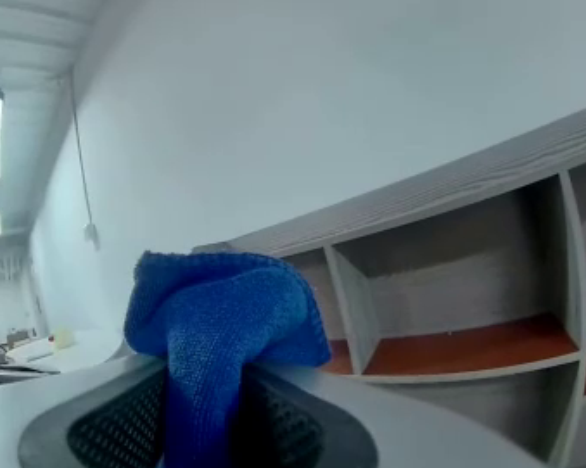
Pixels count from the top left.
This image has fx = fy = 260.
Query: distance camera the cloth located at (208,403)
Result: 8 centimeters
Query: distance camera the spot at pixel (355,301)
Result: 42 centimeters
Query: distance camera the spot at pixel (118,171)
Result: 93 centimeters
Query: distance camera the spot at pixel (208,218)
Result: 69 centimeters
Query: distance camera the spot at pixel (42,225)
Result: 191 centimeters
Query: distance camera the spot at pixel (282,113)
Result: 55 centimeters
